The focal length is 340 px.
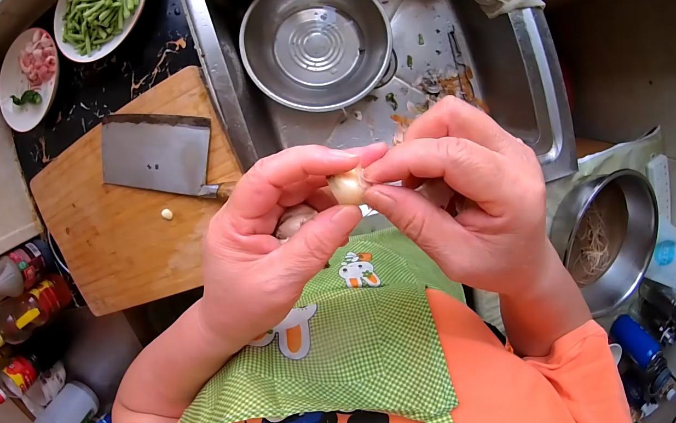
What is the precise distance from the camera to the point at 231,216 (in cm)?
15.7

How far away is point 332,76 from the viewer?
652mm

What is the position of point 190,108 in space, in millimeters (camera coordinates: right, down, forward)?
(-202, -147, 424)

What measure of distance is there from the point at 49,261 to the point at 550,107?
0.973 meters

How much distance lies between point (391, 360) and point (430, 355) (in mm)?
29

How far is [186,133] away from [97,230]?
0.834ft

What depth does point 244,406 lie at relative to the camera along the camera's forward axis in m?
0.165

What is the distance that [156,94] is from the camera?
0.417 metres

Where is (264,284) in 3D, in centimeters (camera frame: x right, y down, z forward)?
(-3.6, 3.6, 16.2)

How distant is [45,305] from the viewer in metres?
0.449

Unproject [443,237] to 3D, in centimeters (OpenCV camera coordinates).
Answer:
(5.0, 1.2, 15.2)

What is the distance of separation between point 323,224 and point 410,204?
0.043 meters

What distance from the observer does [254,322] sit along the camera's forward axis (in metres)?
0.167

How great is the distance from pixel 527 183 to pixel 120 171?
1.730 feet

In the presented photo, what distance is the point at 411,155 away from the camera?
0.462 feet

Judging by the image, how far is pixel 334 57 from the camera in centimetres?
66.8

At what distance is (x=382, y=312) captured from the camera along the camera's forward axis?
25.5 cm
